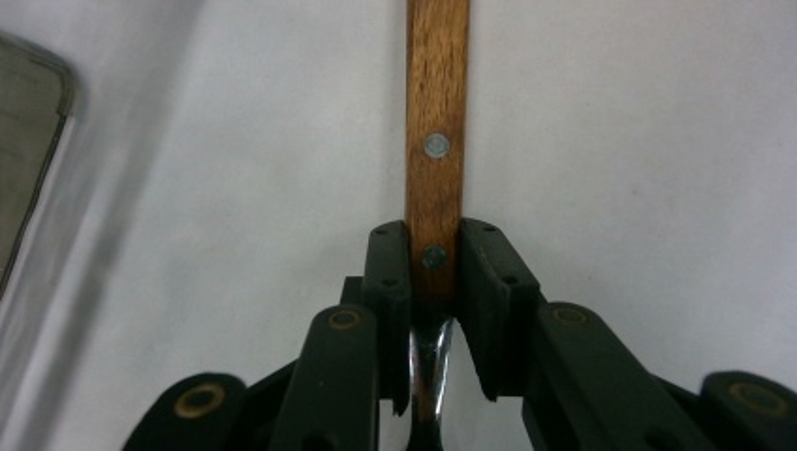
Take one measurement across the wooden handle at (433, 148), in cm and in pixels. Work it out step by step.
Actual span ≈ 1.2 cm
Opposite edges: (407, 148), (463, 149)
Apparent span = √((463 - 407)² + (149 - 148)²) = 56 px
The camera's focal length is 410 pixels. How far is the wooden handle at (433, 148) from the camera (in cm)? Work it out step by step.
Depth = focal length × actual span / apparent span = 410 × 1.2 / 56 = 8.8 cm
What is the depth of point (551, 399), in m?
0.064
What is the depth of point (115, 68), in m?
0.111
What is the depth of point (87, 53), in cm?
11.1
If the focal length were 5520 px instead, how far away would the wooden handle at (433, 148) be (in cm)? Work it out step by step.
Depth = focal length × actual span / apparent span = 5520 × 1.2 / 56 = 118.3 cm
